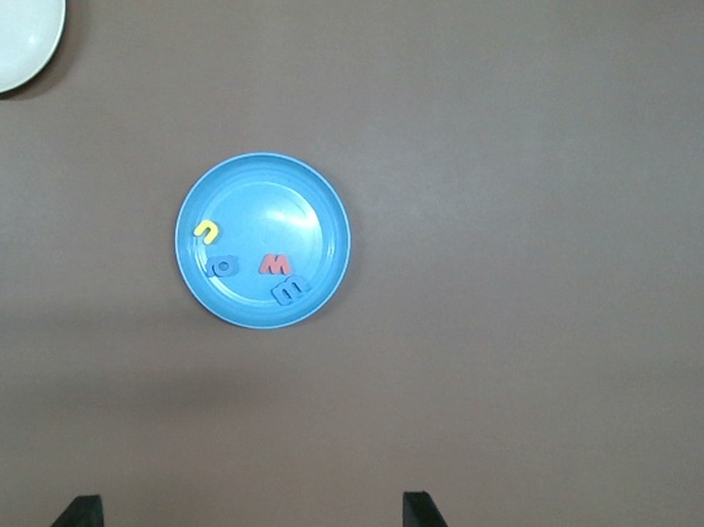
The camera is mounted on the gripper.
The span of the blue plate from edge to edge is 198 mm.
The blue plate has a depth from the camera of 589 mm.
